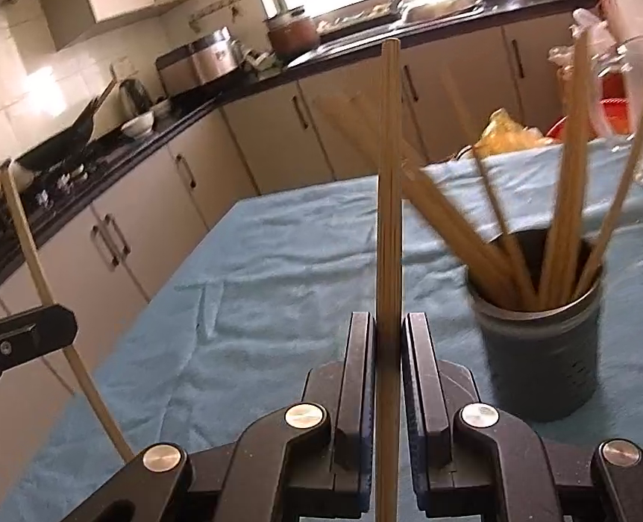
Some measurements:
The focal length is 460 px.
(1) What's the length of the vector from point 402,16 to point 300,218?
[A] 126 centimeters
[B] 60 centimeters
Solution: [A] 126 centimeters
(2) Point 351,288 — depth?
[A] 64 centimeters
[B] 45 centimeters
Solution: [B] 45 centimeters
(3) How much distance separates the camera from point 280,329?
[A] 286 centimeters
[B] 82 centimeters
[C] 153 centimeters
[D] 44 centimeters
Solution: [D] 44 centimeters
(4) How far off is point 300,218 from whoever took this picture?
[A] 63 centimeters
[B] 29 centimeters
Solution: [A] 63 centimeters
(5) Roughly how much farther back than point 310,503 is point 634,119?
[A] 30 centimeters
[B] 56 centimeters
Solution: [A] 30 centimeters
